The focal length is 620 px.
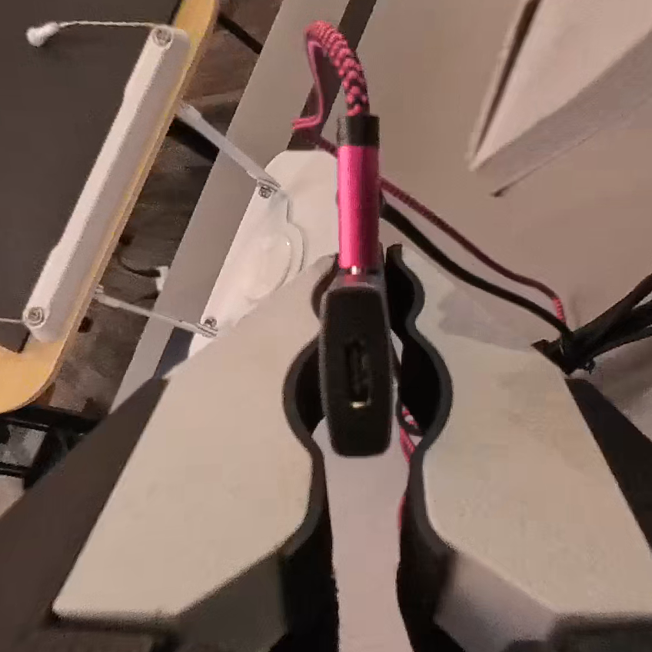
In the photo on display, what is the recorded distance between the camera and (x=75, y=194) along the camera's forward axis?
405mm

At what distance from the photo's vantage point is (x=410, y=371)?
0.103 metres

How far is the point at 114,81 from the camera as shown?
16.07 inches

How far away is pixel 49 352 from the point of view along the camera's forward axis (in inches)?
16.07

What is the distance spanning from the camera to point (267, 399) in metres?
0.092

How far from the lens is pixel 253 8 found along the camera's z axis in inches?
102.47

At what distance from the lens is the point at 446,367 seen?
0.096m

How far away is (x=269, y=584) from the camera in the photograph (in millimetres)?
68

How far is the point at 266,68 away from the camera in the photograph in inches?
27.08
